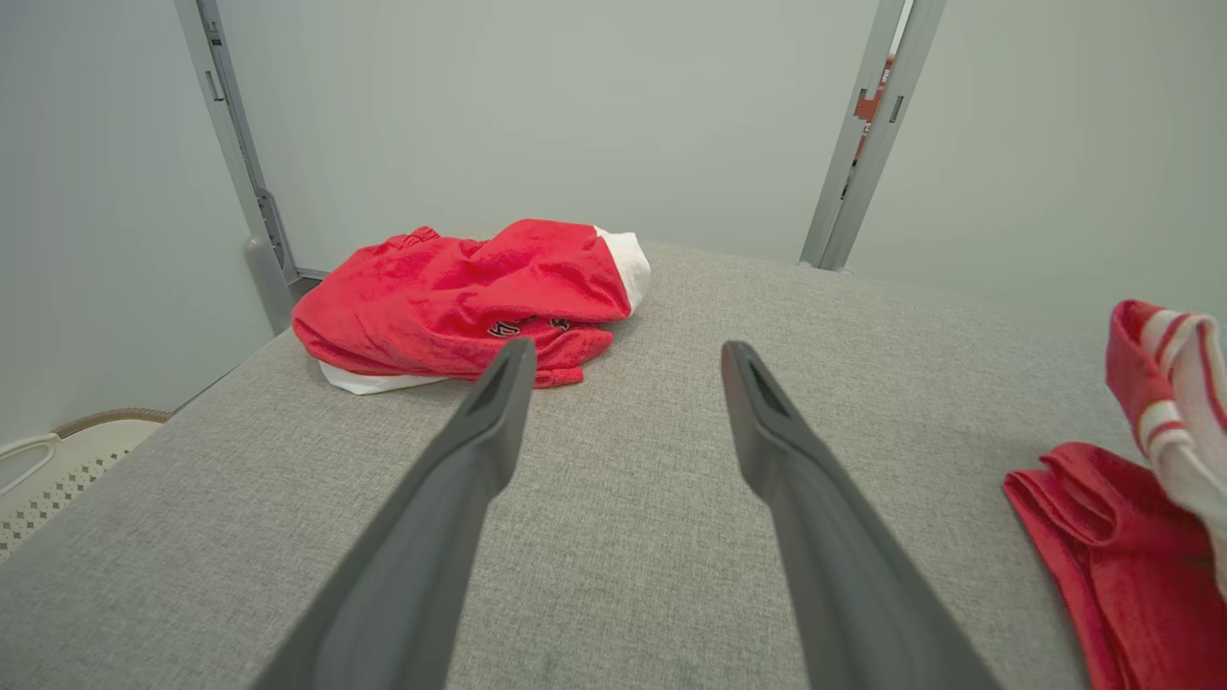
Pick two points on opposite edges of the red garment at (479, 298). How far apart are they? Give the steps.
True size ≈ 19.9 cm
Edge pixels: (317, 288), (631, 309)
Apparent size = √((631 − 317)² + (309 − 288)²) = 315 px
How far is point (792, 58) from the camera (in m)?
0.623
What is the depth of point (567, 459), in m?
0.232
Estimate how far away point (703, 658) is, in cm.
16.8
